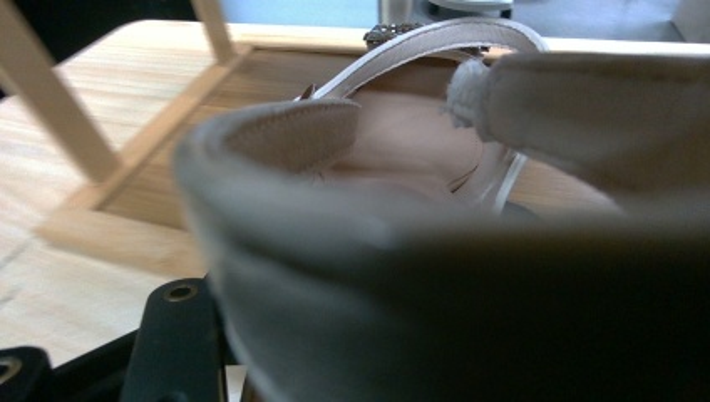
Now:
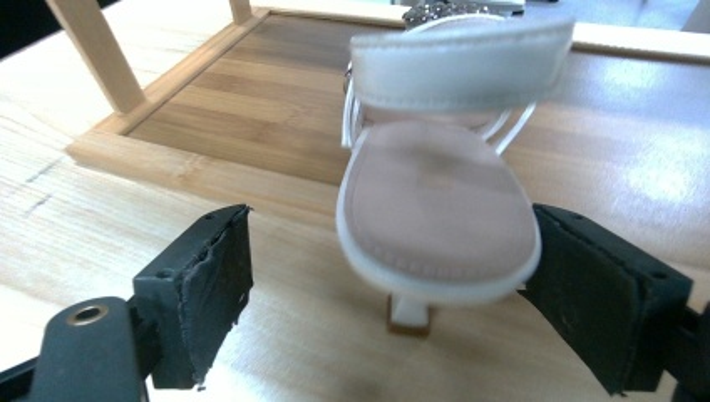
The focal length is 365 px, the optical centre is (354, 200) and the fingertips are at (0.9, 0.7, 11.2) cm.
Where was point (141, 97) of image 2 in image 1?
[116, 163]
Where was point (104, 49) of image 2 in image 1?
[68, 116]
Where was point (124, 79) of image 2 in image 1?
[94, 146]
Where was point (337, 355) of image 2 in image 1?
out of view
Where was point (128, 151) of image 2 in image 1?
[102, 231]
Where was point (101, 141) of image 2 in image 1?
[72, 220]
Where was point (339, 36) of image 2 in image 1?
[328, 70]
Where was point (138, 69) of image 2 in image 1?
[116, 124]
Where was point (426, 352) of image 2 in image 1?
out of view
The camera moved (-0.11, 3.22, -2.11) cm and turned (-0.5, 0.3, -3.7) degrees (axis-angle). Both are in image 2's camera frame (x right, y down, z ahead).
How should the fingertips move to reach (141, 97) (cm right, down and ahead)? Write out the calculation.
In image 1: (116, 163)
Lens distortion: small
With the camera's turn undone = (116, 163) rotated by (0.5, -0.3, 3.7) degrees = (116, 144)
Parallax in y = 144 − 97 = 47 px
Pixels from centre = 144 − 200 = -56 px
Depth = (focal length × move down − pixels from centre × move ahead) ÷ parallax = (365 × 3.22 − (-56) × (-2.11)) ÷ 47 = (1175.3 − 118.16) ÷ 47 = 1057.14 ÷ 47 = 22.5 cm
Right of the camera = (x − centre x) × depth ÷ focal length = (141 − 354) × 22.5 ÷ 365 = -13.1 cm
Down from the camera = (y − centre y) × depth ÷ focal length = (97 − 200) × 22.5 ÷ 365 = -6.3 cm
From the fingertips = (right, down, depth) − fingertips = (-13.1, -6.3, 22.5) − (0.9, 0.7, 11.2) = (-14.0, -7.0, 11.3) cm
Between the fingers? no
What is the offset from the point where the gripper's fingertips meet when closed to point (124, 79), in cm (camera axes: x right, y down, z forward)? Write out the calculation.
In image 1: (94, 146)
Lens distortion: small
With the camera's turn undone = (94, 146) rotated by (0.5, -0.3, 3.7) degrees = (95, 126)
Parallax in y = 126 − 79 = 47 px
Pixels from centre = 126 − 200 = -74 px
Depth = (focal length × move down − pixels from centre × move ahead) ÷ parallax = (365 × 3.22 − (-74) × (-2.11)) ÷ 47 = (1175.3 − 156.14) ÷ 47 = 1019.16 ÷ 47 = 21.7 cm
Right of the camera ≈ -13.8 cm
Down from the camera ≈ -7.3 cm
From the fingertips = (right, down, depth) − fingertips = (-13.8, -7.3, 21.7) − (0.9, 0.7, 11.2) = (-14.7, -8.0, 10.5) cm
Between the fingers? no
